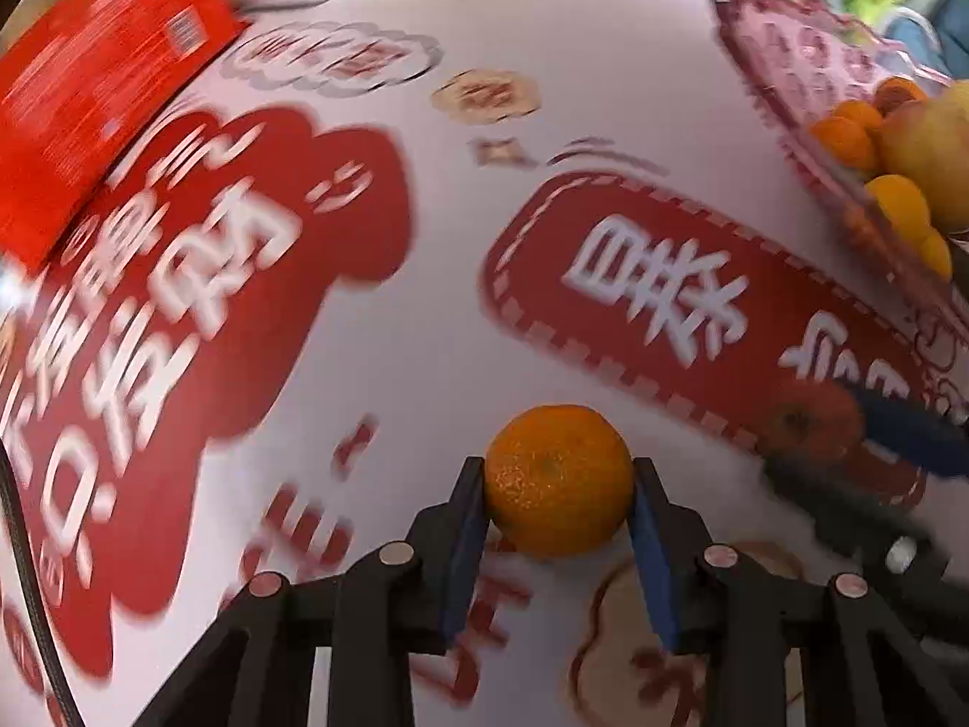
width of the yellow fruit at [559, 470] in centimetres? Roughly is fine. I'd say 4 centimeters.
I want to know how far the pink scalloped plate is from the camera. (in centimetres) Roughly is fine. I'd estimate 19 centimeters.
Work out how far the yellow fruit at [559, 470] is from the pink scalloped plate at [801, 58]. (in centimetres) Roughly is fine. Close to 27 centimeters.
